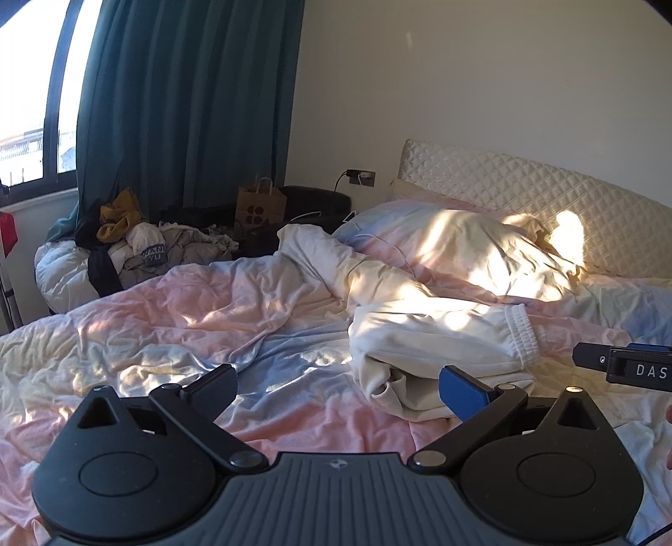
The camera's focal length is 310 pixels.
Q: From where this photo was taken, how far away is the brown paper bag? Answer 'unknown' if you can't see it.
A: 1.771 m.
